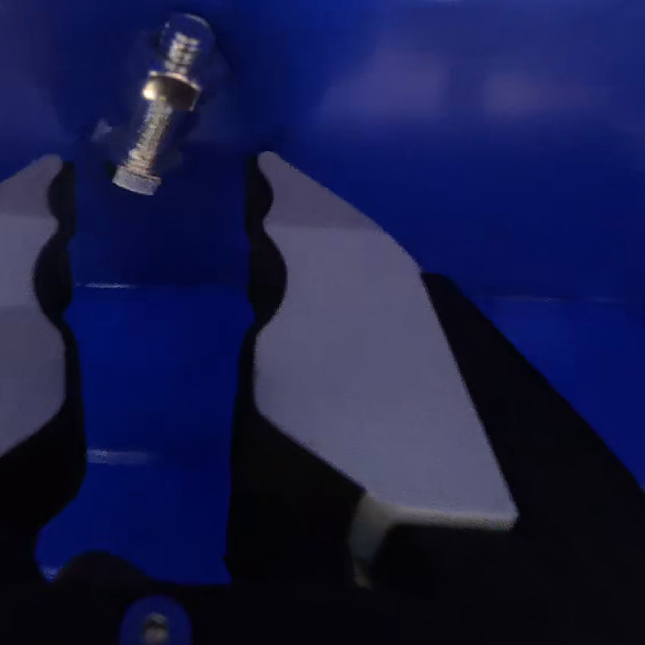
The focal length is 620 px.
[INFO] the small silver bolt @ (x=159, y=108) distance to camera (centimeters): 11
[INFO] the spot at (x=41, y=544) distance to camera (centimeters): 14
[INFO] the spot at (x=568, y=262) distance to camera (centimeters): 18
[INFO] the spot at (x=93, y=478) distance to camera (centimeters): 15
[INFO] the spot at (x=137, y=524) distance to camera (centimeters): 15
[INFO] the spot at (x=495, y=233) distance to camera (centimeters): 17
